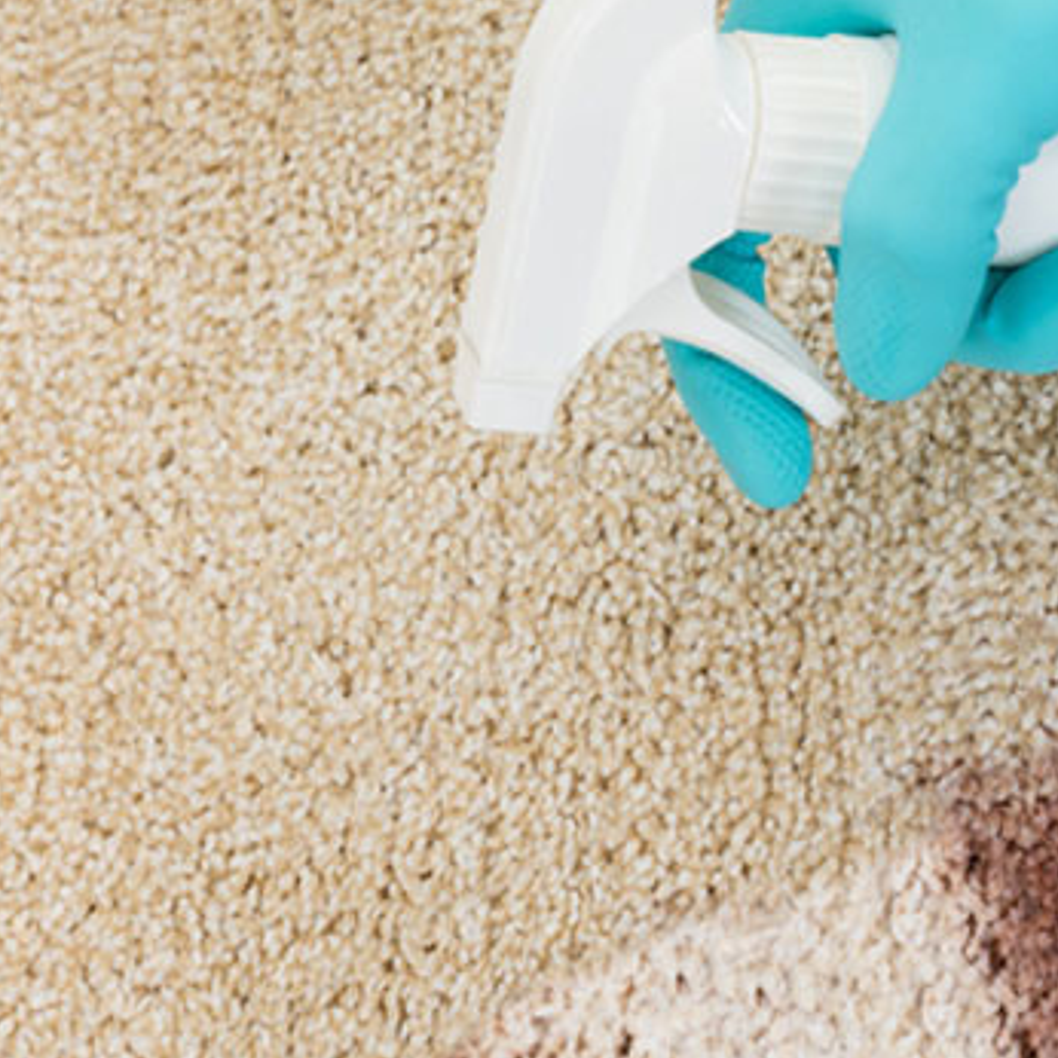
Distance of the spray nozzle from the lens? 56 cm
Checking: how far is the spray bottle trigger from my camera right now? 60 cm
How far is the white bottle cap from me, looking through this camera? 58 cm
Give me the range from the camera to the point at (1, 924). 65 cm
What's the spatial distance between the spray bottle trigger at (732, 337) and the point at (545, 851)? 11 cm
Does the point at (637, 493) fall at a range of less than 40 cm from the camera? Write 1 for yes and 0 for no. 0
